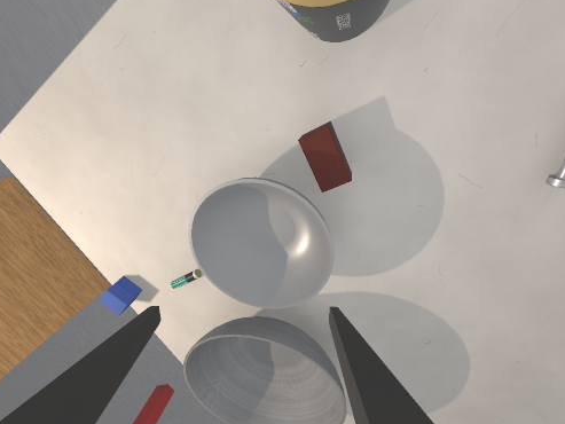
- Depth check: which is nearer the camera, the cube at [120, 295] or the bowl at [261, 243]?
= bowl
- Compute the depth of the block at [326, 157] in camera coordinates. (in centimeters)
= 21.4
- Tell me by how much pixel [86, 265] is farther from the camera than pixel [403, 42]. (in centimeters)
= 114.4
- I'd like the distance from the camera to pixel [290, 81]. (in centimeters)
= 22.1
- Camera-to-battery at [186, 279] range (centimeters)?
= 31.9
- Please compare pixel [72, 307] and pixel [475, 193] and say which is nearer to the camera.
= pixel [475, 193]
